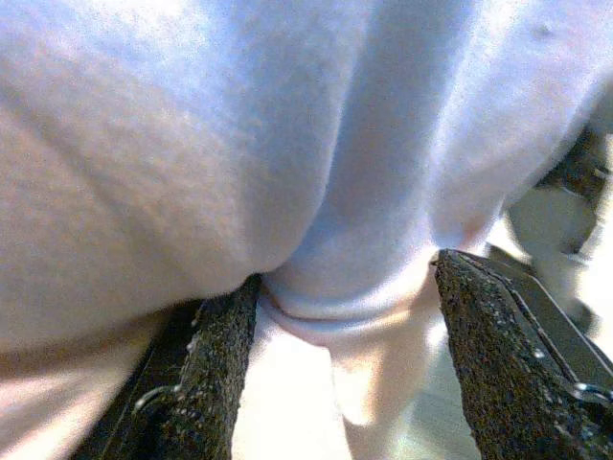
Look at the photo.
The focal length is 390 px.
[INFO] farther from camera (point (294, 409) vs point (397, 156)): point (294, 409)
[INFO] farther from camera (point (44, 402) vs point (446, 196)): point (446, 196)
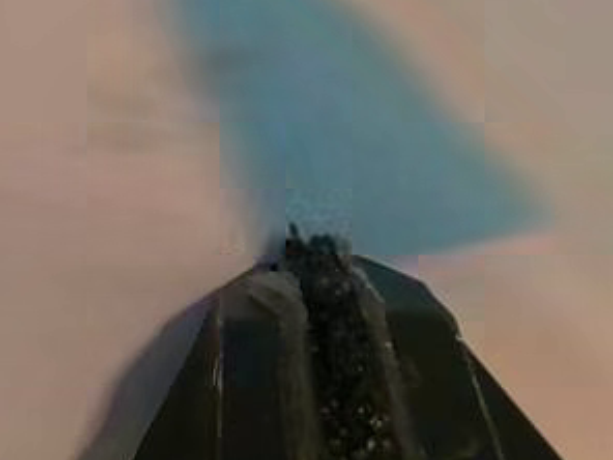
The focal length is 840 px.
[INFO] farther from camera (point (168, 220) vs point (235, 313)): point (168, 220)
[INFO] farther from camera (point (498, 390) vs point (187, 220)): point (187, 220)
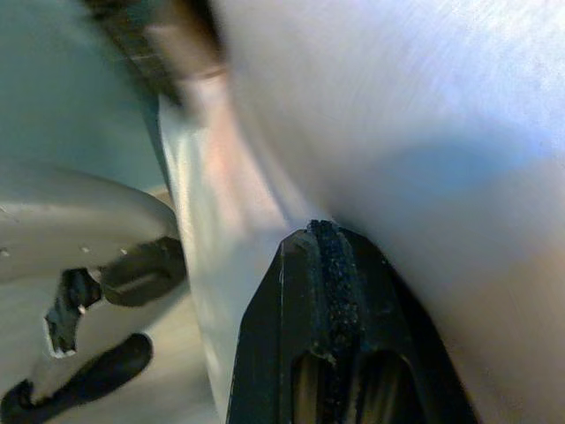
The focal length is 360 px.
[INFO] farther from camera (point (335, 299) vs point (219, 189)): point (219, 189)
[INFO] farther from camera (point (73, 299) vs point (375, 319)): point (73, 299)
